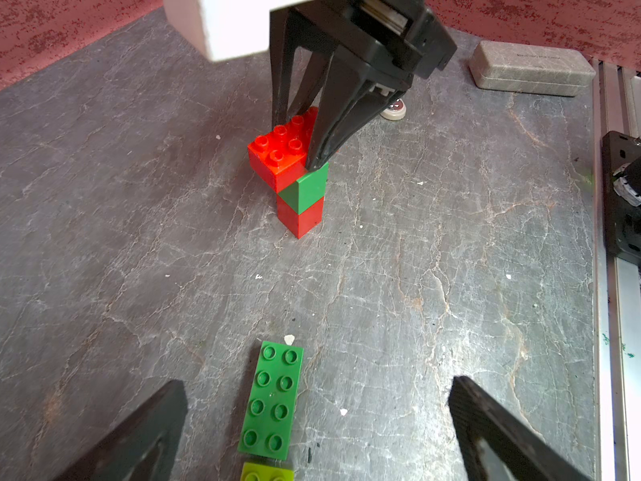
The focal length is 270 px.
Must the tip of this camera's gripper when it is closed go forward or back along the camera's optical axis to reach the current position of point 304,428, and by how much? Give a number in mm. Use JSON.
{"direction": "forward", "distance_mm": 98}

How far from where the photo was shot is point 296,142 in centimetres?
18.7

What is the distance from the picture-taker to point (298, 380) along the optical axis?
208 mm

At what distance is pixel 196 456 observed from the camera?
0.181 metres

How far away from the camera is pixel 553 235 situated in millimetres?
291

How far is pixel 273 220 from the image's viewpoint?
27.5 cm

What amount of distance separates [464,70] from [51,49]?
631 millimetres

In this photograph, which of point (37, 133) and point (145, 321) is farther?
point (37, 133)

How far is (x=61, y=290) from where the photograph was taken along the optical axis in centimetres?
22.6

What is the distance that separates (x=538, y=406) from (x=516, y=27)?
600 mm

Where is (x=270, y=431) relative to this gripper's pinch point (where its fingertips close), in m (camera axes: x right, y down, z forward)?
(-0.032, 0.066, 0.080)

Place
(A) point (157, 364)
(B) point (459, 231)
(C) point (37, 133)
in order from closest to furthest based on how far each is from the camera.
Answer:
(A) point (157, 364)
(B) point (459, 231)
(C) point (37, 133)

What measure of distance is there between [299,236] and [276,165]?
0.096 m

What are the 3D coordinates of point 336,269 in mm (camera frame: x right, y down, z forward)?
(15, 25, 254)

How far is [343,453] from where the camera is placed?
18.8 centimetres

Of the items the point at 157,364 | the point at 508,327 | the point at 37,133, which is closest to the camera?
the point at 157,364

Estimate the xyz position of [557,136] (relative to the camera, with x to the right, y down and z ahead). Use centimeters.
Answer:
(32.6, -13.4, 37.2)

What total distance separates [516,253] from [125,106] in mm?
486

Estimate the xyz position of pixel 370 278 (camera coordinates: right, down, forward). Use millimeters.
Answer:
(47, 33, 252)

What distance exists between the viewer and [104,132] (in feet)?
1.038

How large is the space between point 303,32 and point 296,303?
0.606ft

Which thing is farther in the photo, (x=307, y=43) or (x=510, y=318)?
(x=510, y=318)

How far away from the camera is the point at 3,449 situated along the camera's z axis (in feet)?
0.575

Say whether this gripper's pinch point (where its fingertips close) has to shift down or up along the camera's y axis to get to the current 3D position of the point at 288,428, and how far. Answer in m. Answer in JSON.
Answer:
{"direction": "down", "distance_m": 0.065}

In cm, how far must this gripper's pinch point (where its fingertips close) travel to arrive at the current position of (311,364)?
12.5

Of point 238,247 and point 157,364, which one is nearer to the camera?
point 157,364

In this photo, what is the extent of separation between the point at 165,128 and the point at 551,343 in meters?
0.453
